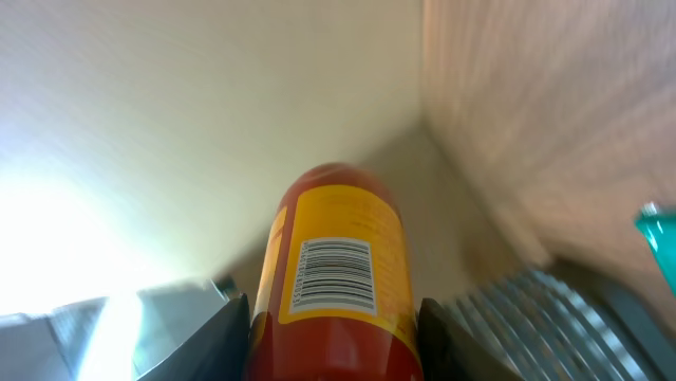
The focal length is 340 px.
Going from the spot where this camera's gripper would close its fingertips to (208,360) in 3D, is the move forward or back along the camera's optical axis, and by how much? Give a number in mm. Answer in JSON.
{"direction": "back", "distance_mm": 33}

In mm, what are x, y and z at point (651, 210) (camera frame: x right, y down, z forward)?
(259, 17, 277)

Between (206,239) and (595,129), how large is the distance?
69.3 cm

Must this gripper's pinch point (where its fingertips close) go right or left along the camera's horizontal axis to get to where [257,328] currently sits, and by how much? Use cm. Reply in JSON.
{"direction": "left", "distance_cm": 1.9}

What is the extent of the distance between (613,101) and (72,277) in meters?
0.71

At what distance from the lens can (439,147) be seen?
873 mm

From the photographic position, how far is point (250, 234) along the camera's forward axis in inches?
35.45

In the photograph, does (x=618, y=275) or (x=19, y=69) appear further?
(x=618, y=275)

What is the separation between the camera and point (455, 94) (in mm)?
527

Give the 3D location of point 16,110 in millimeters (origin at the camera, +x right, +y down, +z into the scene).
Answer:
(-231, -57, 246)

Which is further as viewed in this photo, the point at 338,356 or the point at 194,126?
the point at 194,126

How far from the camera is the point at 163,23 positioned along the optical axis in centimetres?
25.3

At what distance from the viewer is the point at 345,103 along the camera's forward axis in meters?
0.55

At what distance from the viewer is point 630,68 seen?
21.2 centimetres

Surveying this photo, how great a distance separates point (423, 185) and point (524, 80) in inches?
22.68

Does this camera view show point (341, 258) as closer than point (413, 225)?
Yes

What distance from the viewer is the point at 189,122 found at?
0.37 meters

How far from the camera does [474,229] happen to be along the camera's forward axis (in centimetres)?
85.7

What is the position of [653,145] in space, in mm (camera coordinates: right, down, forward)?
(220, -30, 234)

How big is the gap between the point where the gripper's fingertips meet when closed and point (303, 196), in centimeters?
3.7

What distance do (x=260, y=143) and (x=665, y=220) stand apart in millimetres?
439

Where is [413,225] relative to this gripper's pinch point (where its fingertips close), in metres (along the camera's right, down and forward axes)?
(0.206, 0.061, 0.802)

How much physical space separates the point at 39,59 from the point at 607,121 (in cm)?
40.5

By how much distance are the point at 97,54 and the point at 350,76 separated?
31.6 cm

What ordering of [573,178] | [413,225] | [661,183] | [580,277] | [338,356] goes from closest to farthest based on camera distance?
[338,356]
[661,183]
[573,178]
[580,277]
[413,225]

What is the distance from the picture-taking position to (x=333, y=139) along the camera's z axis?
2.139ft

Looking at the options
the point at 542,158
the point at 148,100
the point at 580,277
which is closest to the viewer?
the point at 148,100
